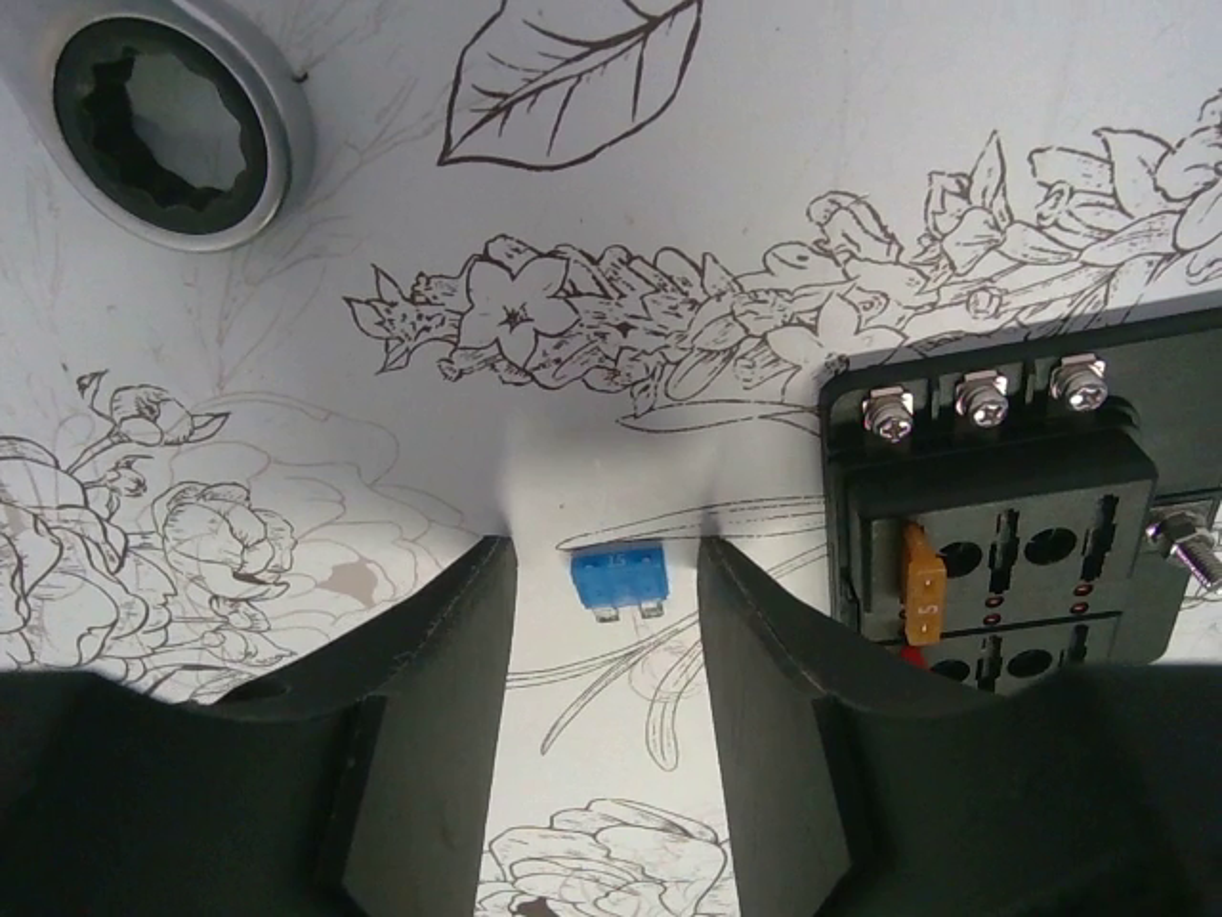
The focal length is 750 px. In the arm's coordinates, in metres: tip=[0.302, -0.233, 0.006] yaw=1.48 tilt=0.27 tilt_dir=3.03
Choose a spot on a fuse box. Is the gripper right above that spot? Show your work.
Fuse box: pixel (1012, 516)
Going straight down, the gripper lands at: (580, 544)
Gap right in the image ≈ 0.071 m
Gap up in the image ≈ 0.024 m
Image right, in the arm's axes = (cos(yaw), sin(yaw)) = (cos(1.48), sin(1.48)) = (0.091, 0.996)
Image up, in the arm's axes = (-sin(yaw), cos(yaw)) = (-0.996, 0.091)
Move = gap right × image right + gap up × image up = 0.071 × (0.091, 0.996) + 0.024 × (-0.996, 0.091) = (-0.017, 0.073) m
Goal = tip + move = (0.302, -0.233) + (-0.017, 0.073) = (0.285, -0.160) m
Distance to move = √((-0.017)² + 0.073²) = 0.075 m
Lined up (within 0.02 m)? 0.075 ≥ 0.02, so no
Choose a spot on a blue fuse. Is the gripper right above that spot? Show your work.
Blue fuse: pixel (617, 577)
Going straight down, the gripper lands at: (580, 544)
Gap right in the image ≈ 0.008 m
Gap up in the image ≈ -0.006 m
Image right, in the arm's axes = (cos(yaw), sin(yaw)) = (cos(1.48), sin(1.48)) = (0.091, 0.996)
Image up, in the arm's axes = (-sin(yaw), cos(yaw)) = (-0.996, 0.091)
Move = gap right × image right + gap up × image up = 0.008 × (0.091, 0.996) + (-0.006) × (-0.996, 0.091) = (0.007, 0.007) m
Goal = tip + move = (0.302, -0.233) + (0.007, 0.007) = (0.309, -0.226) m
Distance to move = √(0.007² + 0.007²) = 0.010 m
Lined up (within 0.02 m)? 0.010 < 0.02, so yes
